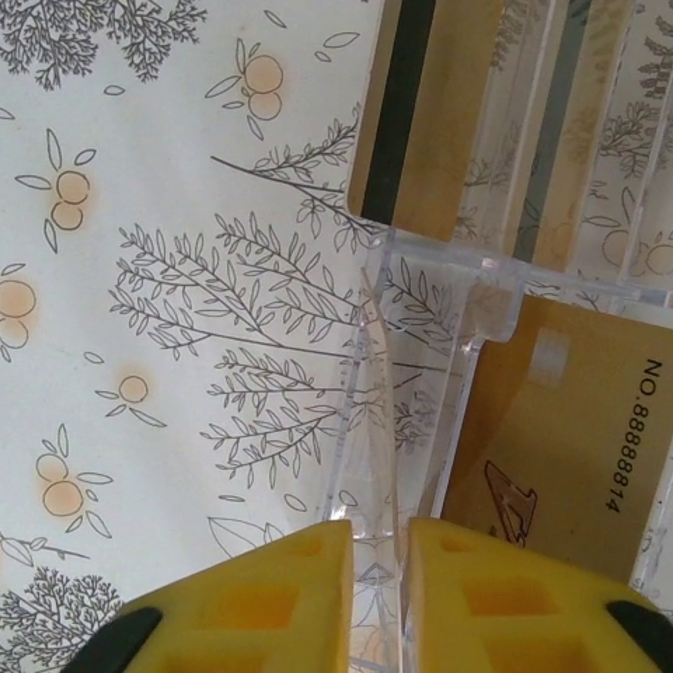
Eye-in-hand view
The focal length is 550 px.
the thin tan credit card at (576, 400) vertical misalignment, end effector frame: 0.9 in up.
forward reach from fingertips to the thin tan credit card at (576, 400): 0.4 in.
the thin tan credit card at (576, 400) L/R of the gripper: Right.
